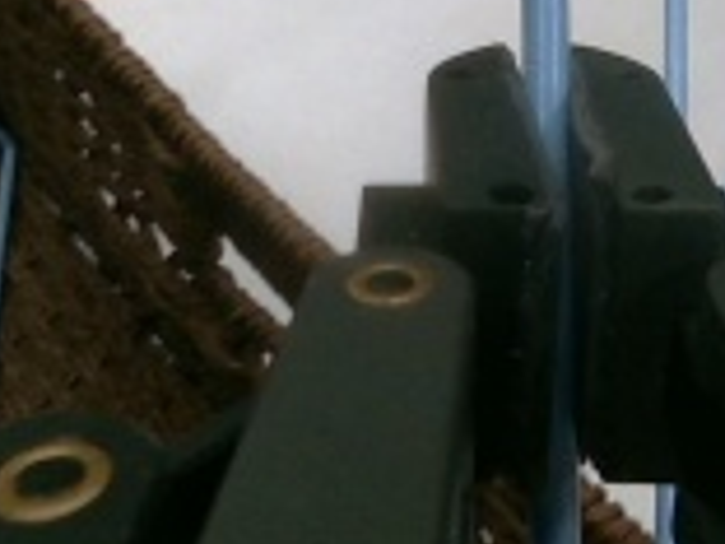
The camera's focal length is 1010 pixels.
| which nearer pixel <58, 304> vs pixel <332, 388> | pixel <332, 388> |
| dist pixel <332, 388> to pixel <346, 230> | 29.9 cm |
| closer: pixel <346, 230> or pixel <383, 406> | pixel <383, 406> |
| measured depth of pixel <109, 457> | 6.7 cm |
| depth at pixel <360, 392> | 6.9 cm |
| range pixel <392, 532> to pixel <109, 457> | 2.1 cm |
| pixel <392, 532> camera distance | 5.7 cm |
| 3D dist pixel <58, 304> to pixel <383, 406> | 29.3 cm |
